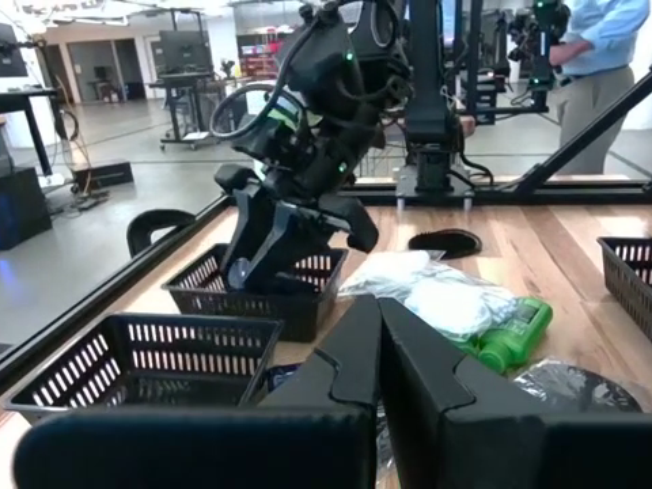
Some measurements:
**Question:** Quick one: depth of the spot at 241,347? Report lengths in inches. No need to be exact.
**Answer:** 14 inches.

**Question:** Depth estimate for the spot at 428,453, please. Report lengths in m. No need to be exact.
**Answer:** 0.06 meters.

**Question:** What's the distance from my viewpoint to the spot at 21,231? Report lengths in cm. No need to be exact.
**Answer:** 326 centimeters.

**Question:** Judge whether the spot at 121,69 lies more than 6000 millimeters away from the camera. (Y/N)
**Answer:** N.

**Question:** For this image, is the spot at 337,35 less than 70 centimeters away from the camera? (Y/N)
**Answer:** Y.

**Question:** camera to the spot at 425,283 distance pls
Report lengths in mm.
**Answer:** 417 millimeters.

